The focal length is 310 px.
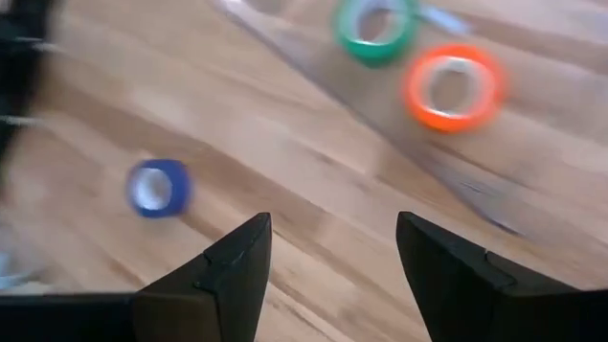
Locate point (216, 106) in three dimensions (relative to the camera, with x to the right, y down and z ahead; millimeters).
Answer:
(-89, -66, 319)

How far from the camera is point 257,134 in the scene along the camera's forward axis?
30.2cm

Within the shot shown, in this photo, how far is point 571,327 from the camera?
0.144 ft

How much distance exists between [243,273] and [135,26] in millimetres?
391

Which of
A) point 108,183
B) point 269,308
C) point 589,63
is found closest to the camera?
point 589,63

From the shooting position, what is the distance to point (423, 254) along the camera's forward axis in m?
0.086

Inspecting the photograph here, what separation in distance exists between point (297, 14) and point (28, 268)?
47.7cm

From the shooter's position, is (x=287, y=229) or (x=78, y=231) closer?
(x=287, y=229)

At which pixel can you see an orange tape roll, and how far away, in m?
[456,86], 0.239 m

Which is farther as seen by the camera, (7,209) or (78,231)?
(7,209)

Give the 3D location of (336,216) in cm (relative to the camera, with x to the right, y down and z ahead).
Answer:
(2.9, 4.0, 27.2)

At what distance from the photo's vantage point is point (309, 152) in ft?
0.925

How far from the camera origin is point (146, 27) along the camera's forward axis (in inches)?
13.99

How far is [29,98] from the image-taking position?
42.5 centimetres

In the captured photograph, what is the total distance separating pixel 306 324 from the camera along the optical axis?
280 millimetres

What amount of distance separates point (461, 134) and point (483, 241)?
0.083 meters

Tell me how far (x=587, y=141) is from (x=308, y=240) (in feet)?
0.723

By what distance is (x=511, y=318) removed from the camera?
0.055 meters
